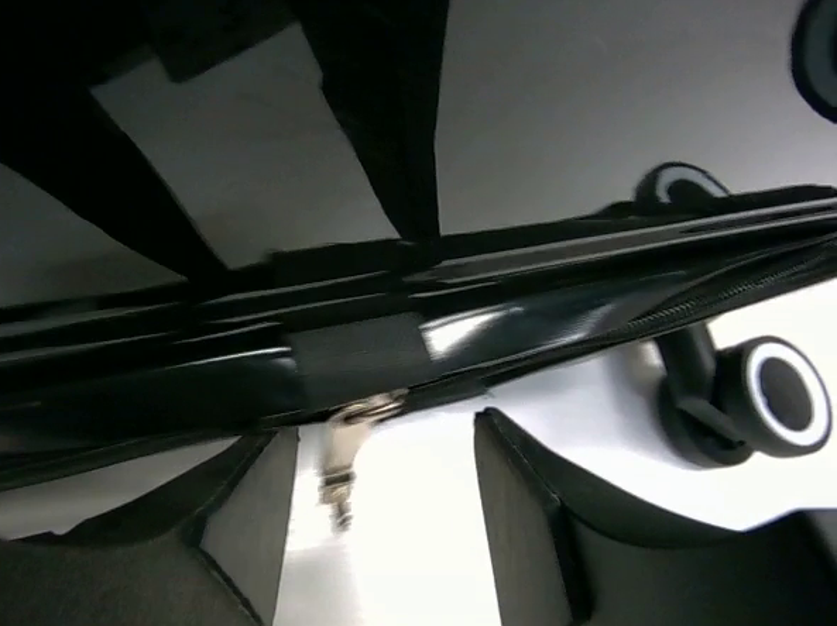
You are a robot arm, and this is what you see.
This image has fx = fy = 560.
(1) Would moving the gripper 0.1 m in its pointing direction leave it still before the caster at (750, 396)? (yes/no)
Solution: No
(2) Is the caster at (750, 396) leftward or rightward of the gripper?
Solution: Right
